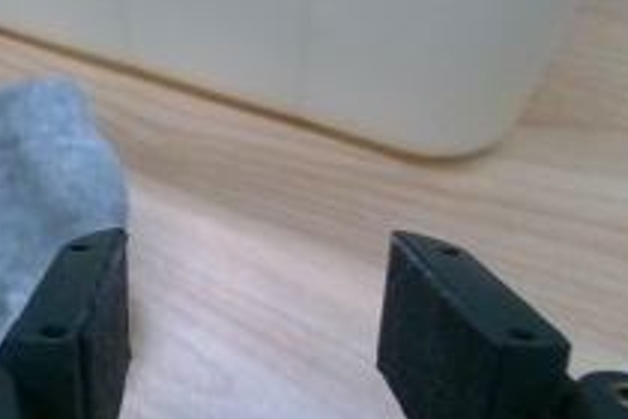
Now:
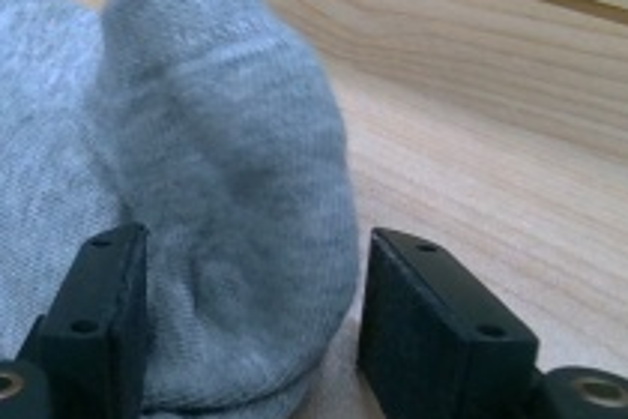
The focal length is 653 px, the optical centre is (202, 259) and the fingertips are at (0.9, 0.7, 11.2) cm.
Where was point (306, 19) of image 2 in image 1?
[110, 135]
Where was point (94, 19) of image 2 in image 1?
out of view
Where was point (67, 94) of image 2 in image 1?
out of view
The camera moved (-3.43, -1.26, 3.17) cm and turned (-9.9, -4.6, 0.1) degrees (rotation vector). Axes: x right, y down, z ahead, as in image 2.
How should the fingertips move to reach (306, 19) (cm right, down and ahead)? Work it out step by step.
In image 1: (110, 135)
Lens distortion: small
Corrected for the turn = (110, 135) rotated by (9.9, 4.6, -0.1) degrees = (160, 15)
Disparity in x = 160 − 306 = -146 px
Pixels from centre = 160 − 202 = -42 px
Depth = (focal length × move right − pixels from centre × move ahead) / disparity = (653 × (-3.43) − (-42) × 3.17) / (-146) = (-2239.79 − (-133.14)) / (-146) = -2106.65 / (-146) = 14.4 cm
Right of the camera = (x − centre x) × depth / focal length = (306 − 202) × 14.4 / 653 = 2.3 cm
Down from the camera = (y − centre y) × depth / focal length = (19 − 259) × 14.4 / 653 = -5.3 cm
From the fingertips = (right, down, depth) − fingertips = (2.3, -5.3, 14.4) − (0.9, 0.7, 11.2) = (1.4, -6.0, 3.2) cm
Would closing now pinch that exact spot? no
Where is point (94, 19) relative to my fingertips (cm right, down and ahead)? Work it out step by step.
In image 1: out of view, so can't triangulate
Estimated depth ≈ 13.6 cm
Right of the camera = (x − centre x) × depth / focal length = (94 − 202) × 13.6 / 653 = -2.2 cm
Down from the camera = (y − centre y) × depth / focal length = (19 − 259) × 13.6 / 653 = -5.0 cm
From the fingertips = (right, down, depth) − fingertips = (-2.2, -5.0, 13.6) − (0.9, 0.7, 11.2) = (-3.1, -5.7, 2.4) cm
Would closing now pinch that exact spot? no
